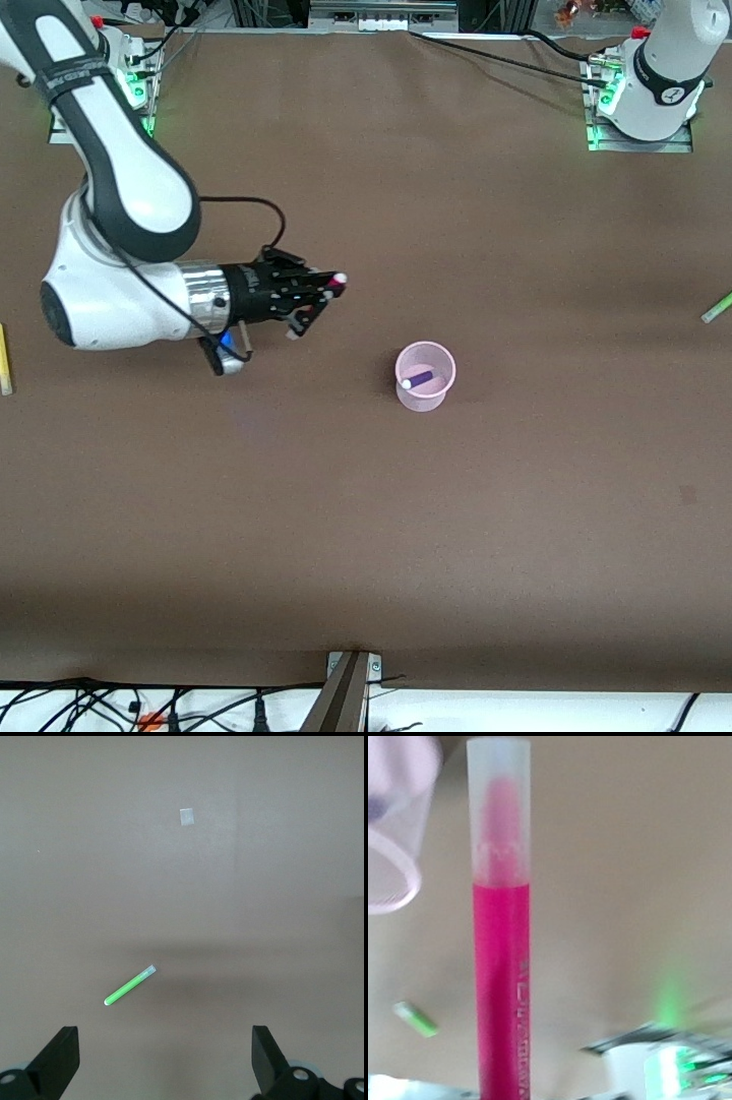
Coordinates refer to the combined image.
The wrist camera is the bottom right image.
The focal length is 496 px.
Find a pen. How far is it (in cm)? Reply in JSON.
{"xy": [500, 951], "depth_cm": 12.6}
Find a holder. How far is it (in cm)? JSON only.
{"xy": [382, 758], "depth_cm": 27.3}
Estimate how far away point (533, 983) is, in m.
0.663
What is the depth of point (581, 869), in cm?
42.9
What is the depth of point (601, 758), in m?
0.319
